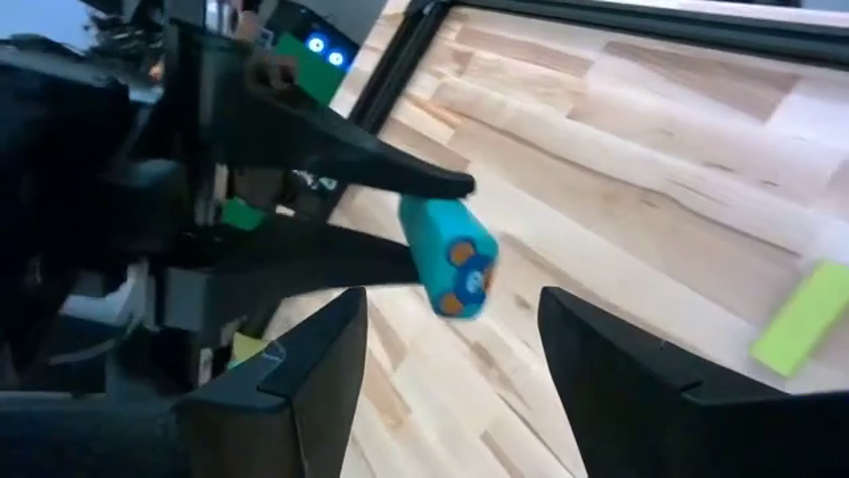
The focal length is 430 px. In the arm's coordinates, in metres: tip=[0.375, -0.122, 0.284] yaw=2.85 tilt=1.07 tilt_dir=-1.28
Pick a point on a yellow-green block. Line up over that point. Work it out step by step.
Yellow-green block: at (812, 311)
Spot straight below the gripper: (476, 312)
Error right in the image ≈ 0.058 m
Error up in the image ≈ 0.044 m
Image right, in the arm's axes = (cos(yaw), sin(yaw)) = (cos(2.85), sin(2.85)) = (-0.958, 0.287)
Image up, in the arm's axes = (-sin(yaw), cos(yaw)) = (-0.287, -0.958)
Move = error right × image right + error up × image up = 0.058 × (-0.958, 0.287) + 0.044 × (-0.287, -0.958) = (-0.068, -0.026) m
Target = tip + move = (0.375, -0.122) + (-0.068, -0.026) = (0.307, -0.148) m
Distance to move = √((-0.068)² + (-0.026)²) = 0.073 m
Lined up before the move (within 0.02 m)? 0.073 ≥ 0.02, so no
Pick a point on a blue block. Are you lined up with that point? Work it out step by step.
Blue block: at (453, 243)
Spot straight below the gripper: (476, 312)
Error right in the image ≈ 0.001 m
Error up in the image ≈ 0.016 m
Image right, in the arm's axes = (cos(yaw), sin(yaw)) = (cos(2.85), sin(2.85)) = (-0.958, 0.287)
Image up, in the arm's axes = (-sin(yaw), cos(yaw)) = (-0.287, -0.958)
Move = error right × image right + error up × image up = 0.001 × (-0.958, 0.287) + 0.016 × (-0.287, -0.958) = (-0.006, -0.015) m
Target = tip + move = (0.375, -0.122) + (-0.006, -0.015) = (0.369, -0.137) m
Distance to move = √((-0.006)² + (-0.015)²) = 0.016 m
Lined up (within 0.02 m)? 0.016 < 0.02, so yes
